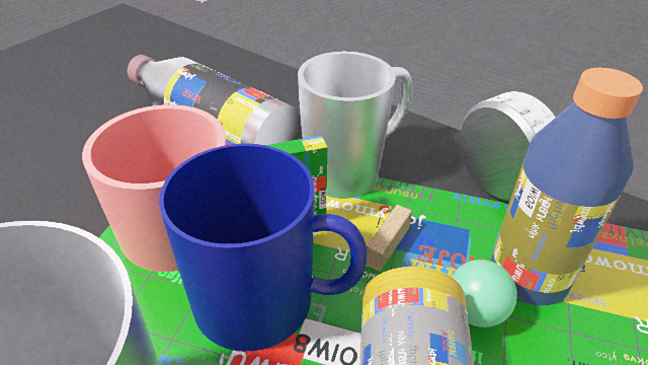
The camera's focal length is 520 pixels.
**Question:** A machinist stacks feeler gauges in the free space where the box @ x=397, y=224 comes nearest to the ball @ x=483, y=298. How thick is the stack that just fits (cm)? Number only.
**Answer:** 4.9

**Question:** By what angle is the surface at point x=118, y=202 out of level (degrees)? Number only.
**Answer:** 88

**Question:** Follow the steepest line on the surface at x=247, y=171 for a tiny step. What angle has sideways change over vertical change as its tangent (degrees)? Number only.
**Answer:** 1

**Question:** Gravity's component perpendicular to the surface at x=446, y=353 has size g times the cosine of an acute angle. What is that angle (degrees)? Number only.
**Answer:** 21

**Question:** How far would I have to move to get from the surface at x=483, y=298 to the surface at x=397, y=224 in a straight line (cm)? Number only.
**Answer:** 9.0

